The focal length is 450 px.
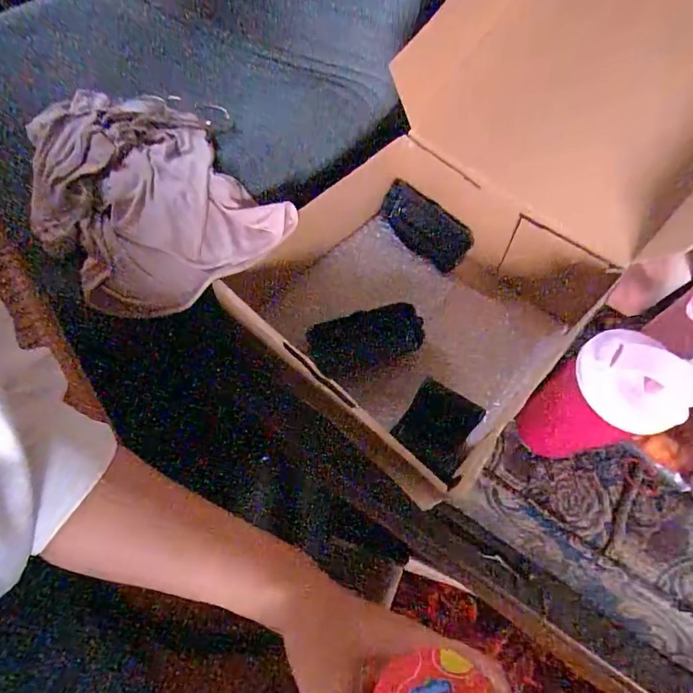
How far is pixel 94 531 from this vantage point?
0.250 meters

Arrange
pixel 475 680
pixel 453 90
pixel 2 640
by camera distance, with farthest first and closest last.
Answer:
1. pixel 453 90
2. pixel 2 640
3. pixel 475 680

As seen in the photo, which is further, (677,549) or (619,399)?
(677,549)

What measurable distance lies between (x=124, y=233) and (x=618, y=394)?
0.406 meters

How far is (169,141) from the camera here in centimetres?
45.2

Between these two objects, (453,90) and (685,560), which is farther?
(453,90)

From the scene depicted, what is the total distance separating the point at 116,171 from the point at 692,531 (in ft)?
1.987

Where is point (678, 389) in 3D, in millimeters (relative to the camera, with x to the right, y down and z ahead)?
(220, 28, 299)

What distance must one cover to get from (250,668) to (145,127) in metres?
0.471

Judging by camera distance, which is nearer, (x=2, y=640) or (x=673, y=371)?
(x=2, y=640)

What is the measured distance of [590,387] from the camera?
1.063 feet

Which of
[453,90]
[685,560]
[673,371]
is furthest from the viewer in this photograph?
[453,90]

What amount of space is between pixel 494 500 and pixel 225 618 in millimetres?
258

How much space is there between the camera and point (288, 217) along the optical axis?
41.4cm

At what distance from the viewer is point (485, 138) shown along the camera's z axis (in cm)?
74.9

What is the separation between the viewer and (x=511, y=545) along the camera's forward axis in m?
0.425

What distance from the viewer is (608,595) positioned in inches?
15.45

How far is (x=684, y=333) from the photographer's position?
15.51 inches

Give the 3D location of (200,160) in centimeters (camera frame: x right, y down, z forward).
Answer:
(-13.4, -17.1, 41.5)

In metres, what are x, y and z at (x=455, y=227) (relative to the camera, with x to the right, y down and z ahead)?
(0.122, -0.134, 0.507)

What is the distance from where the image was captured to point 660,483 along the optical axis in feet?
1.357

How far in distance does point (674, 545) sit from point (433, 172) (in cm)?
41.7

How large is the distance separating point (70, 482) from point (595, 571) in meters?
0.412
